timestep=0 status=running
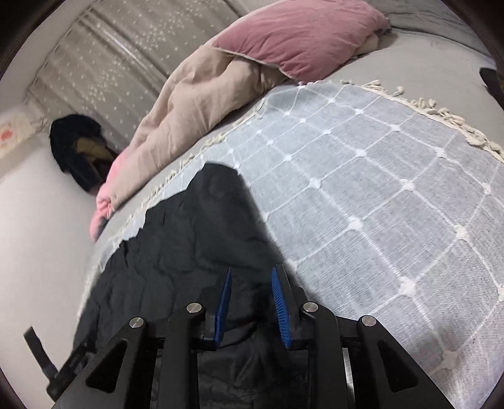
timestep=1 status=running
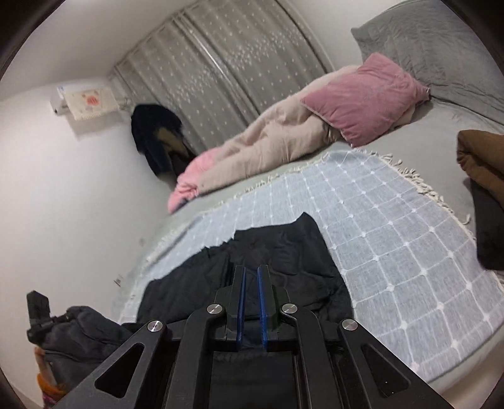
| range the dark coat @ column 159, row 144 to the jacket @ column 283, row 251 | 219.4cm. |
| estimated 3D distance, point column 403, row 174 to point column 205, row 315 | 60.9cm. |
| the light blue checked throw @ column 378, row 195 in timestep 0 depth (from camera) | 15.9cm. |
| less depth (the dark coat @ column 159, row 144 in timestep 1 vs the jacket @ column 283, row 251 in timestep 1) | The jacket. |
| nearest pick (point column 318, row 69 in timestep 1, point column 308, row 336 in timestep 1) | Point column 308, row 336 in timestep 1. |
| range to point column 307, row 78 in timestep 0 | 39.5cm. |
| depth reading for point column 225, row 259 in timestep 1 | 50.0cm. |
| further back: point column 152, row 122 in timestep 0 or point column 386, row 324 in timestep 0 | Point column 152, row 122 in timestep 0. |
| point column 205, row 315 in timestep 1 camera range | 7.5cm. |
